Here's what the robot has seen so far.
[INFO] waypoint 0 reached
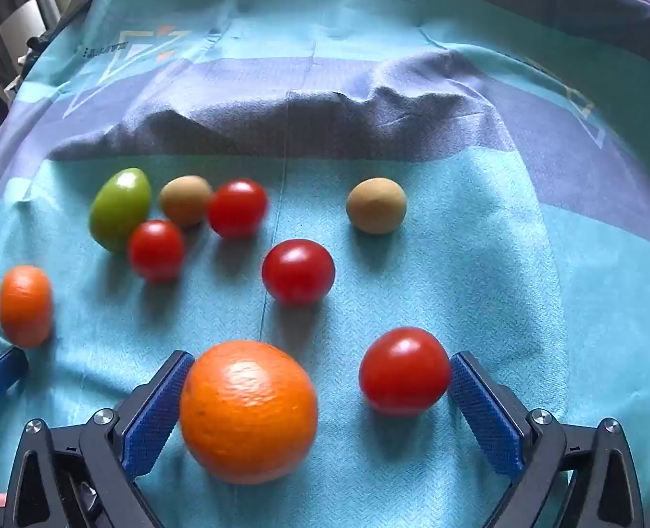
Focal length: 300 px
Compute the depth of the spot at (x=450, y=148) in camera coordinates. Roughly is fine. Approximately 0.14 m
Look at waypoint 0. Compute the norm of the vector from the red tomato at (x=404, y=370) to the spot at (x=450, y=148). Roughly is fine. Approximately 0.11 m
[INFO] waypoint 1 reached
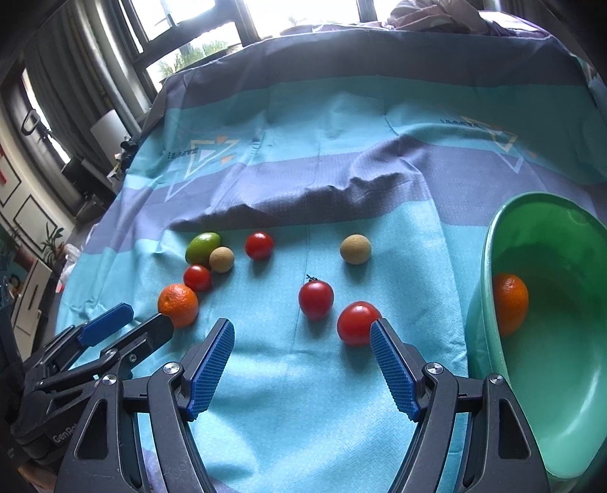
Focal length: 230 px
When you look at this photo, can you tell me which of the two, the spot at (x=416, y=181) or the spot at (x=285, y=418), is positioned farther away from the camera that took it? The spot at (x=416, y=181)
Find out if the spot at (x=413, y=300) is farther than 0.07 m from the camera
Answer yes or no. Yes
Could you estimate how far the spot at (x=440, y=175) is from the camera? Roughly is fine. Approximately 0.24 m
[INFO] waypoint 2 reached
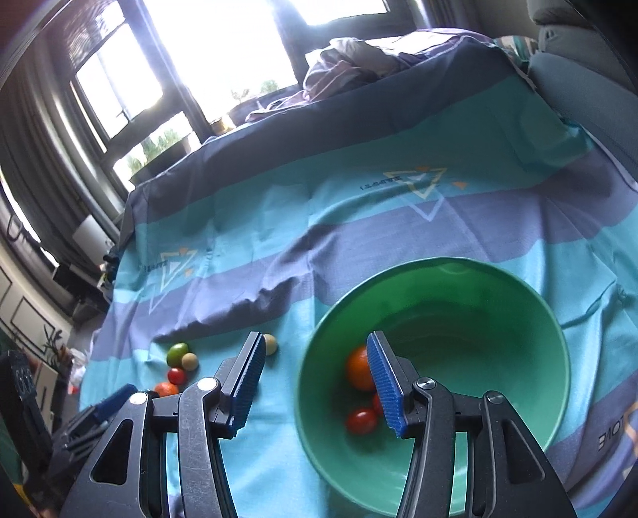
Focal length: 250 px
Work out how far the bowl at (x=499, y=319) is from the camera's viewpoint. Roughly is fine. Approximately 0.18 m
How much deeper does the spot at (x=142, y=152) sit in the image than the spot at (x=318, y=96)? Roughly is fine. Approximately 0.54 m
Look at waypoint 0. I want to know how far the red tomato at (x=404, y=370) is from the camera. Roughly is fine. Approximately 0.08 m
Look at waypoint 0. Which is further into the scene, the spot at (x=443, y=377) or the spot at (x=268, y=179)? The spot at (x=268, y=179)
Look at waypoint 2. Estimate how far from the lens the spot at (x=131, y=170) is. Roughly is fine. Approximately 1.08 m
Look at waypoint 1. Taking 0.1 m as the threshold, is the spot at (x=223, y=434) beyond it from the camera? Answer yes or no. Yes
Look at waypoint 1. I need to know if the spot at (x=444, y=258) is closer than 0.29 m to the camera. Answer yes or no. Yes
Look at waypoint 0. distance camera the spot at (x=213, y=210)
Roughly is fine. Approximately 0.12 m
